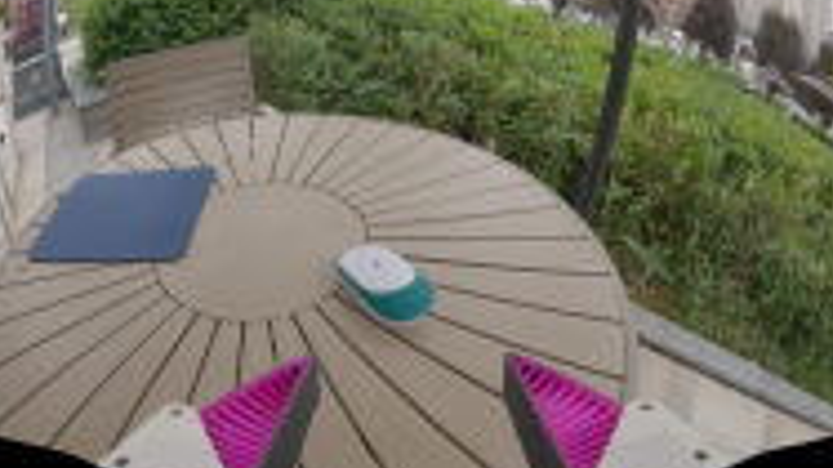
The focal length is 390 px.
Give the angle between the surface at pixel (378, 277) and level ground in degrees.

7°

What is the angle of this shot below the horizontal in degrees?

36°

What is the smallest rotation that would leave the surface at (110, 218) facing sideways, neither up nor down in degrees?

89°

